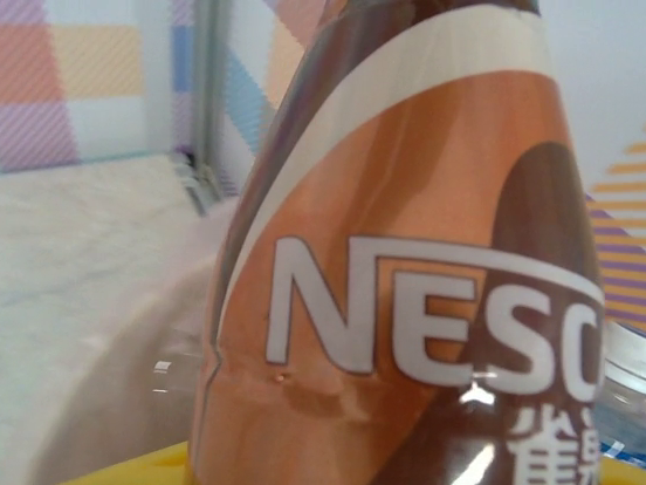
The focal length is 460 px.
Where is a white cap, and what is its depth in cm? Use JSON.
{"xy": [641, 362], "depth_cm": 18.7}
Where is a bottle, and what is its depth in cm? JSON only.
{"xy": [397, 389], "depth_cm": 5.3}
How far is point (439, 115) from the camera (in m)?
0.061
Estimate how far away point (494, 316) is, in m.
0.056
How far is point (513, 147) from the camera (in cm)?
6.1
